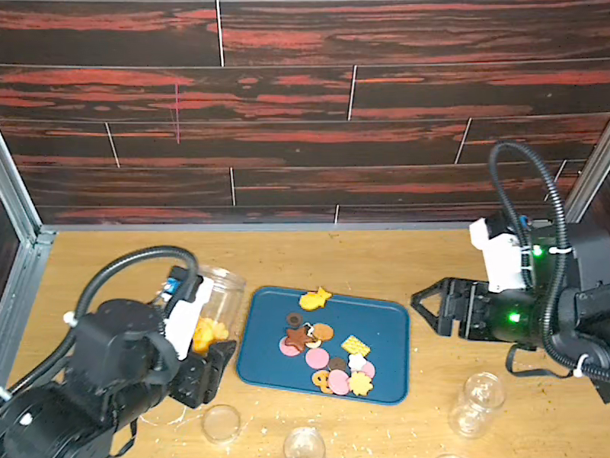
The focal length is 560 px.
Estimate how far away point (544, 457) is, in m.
0.905
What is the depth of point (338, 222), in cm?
124.8
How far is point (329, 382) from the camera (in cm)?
96.7
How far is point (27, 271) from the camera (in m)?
1.185
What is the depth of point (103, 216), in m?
1.240
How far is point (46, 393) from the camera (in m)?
0.489
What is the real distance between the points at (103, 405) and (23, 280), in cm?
79.5
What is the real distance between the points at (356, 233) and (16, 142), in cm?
72.0
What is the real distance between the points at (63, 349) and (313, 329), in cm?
60.0
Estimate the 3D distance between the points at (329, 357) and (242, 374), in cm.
16.0
